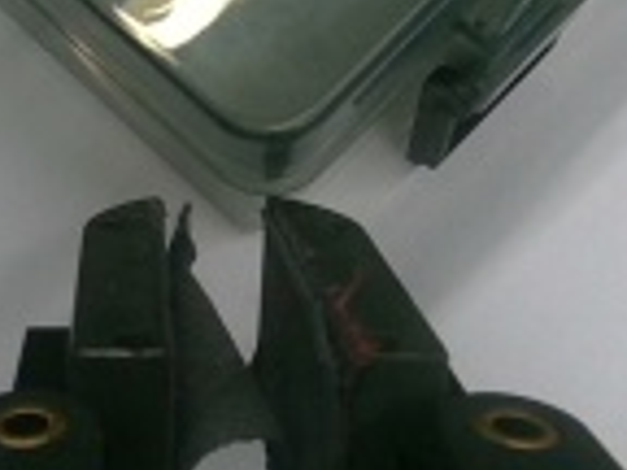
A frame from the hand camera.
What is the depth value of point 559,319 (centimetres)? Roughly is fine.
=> 14 cm.
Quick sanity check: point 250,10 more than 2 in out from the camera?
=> Yes.
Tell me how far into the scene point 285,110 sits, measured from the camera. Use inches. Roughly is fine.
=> 4 in.
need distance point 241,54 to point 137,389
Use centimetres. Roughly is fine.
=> 4 cm.
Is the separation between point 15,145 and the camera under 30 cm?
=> Yes.
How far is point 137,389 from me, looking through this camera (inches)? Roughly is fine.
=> 3 in.
